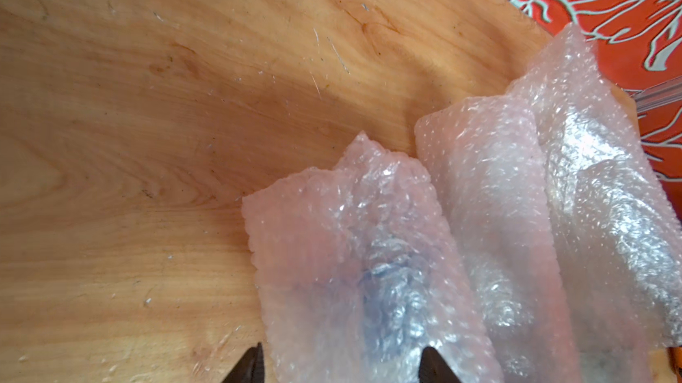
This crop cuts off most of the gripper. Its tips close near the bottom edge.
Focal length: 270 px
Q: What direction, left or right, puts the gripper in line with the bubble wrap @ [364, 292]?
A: right
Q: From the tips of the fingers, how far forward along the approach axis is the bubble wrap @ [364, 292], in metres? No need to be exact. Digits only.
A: 0.04
